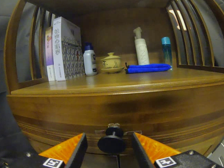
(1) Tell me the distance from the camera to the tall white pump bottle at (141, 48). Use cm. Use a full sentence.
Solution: The distance from the camera to the tall white pump bottle at (141, 48) comes out to 38.8 cm.
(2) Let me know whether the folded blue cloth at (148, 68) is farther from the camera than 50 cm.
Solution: Nope.
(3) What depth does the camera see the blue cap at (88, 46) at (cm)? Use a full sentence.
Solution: The distance between the lens and the blue cap at (88, 46) is 37.3 cm.
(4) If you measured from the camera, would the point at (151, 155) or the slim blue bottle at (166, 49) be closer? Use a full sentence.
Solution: Out of the point at (151, 155) and the slim blue bottle at (166, 49), closest to the camera is the point at (151, 155).
